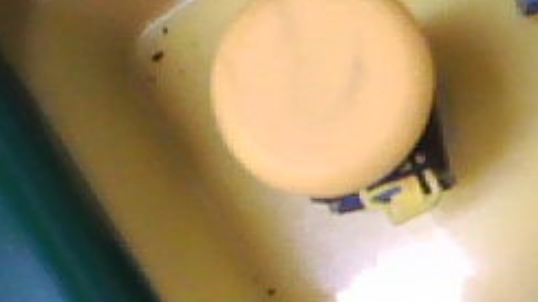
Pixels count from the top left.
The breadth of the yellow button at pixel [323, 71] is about 39 millimeters.
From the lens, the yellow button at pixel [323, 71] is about 185 millimeters away.
